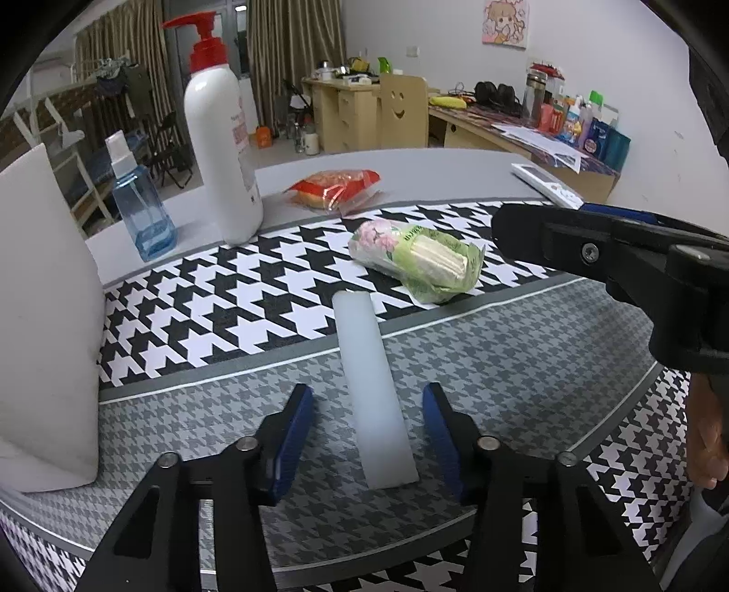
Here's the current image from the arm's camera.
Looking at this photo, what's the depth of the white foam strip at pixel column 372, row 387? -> About 12.6cm from the camera.
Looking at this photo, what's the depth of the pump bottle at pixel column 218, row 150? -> About 14.5cm from the camera.
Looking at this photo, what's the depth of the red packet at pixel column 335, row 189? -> About 22.3cm from the camera.
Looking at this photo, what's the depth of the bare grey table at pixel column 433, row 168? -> About 30.9cm from the camera.
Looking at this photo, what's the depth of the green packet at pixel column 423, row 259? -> About 15.2cm from the camera.
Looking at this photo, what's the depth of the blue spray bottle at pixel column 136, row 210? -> About 16.8cm from the camera.
